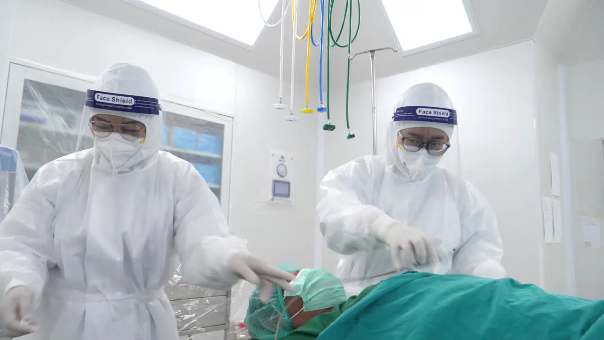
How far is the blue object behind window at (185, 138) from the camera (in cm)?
260.4
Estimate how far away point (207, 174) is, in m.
2.74
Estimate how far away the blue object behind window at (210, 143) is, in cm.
274.8
